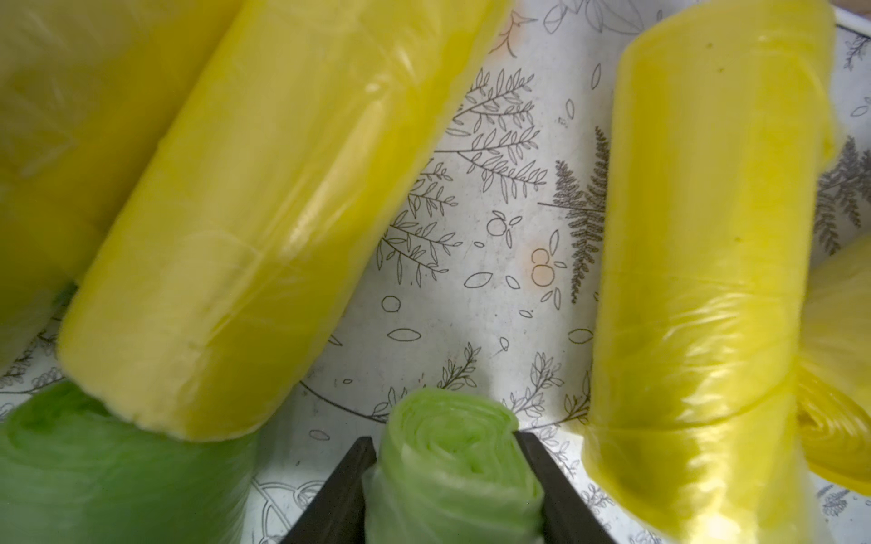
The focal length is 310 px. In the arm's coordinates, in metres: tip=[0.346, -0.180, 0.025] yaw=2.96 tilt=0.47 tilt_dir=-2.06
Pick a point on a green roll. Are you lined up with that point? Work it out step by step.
Green roll: at (98, 482)
Going straight down, the gripper lands at: (441, 446)
Error right in the image ≈ -0.069 m
Error up in the image ≈ 0.016 m, after correcting for the viewing angle (in raw pixels, the point is below the landing spot)
Image right, in the arm's axes = (cos(yaw), sin(yaw)) = (cos(2.96), sin(2.96)) = (-0.984, 0.181)
Image up, in the arm's axes = (-sin(yaw), cos(yaw)) = (-0.181, -0.984)
Move = error right × image right + error up × image up = -0.069 × (-0.984, 0.181) + 0.016 × (-0.181, -0.984) = (0.065, -0.028) m
Goal = tip + move = (0.346, -0.180) + (0.065, -0.028) = (0.411, -0.208) m
Length of the move = √(0.065² + (-0.028)²) = 0.071 m
Lined up (within 0.02 m)? 0.071 ≥ 0.02, so no
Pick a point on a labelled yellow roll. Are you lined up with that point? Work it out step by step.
Labelled yellow roll: at (210, 301)
Going straight down, the gripper lands at: (441, 446)
Error right in the image ≈ -0.049 m
Error up in the image ≈ 0.047 m
Image right, in the arm's axes = (cos(yaw), sin(yaw)) = (cos(2.96), sin(2.96)) = (-0.984, 0.181)
Image up, in the arm's axes = (-sin(yaw), cos(yaw)) = (-0.181, -0.984)
Move = error right × image right + error up × image up = -0.049 × (-0.984, 0.181) + 0.047 × (-0.181, -0.984) = (0.040, -0.055) m
Goal = tip + move = (0.346, -0.180) + (0.040, -0.055) = (0.386, -0.235) m
Length of the move = √(0.040² + (-0.055)²) = 0.068 m
Lined up (within 0.02 m)? 0.068 ≥ 0.02, so no
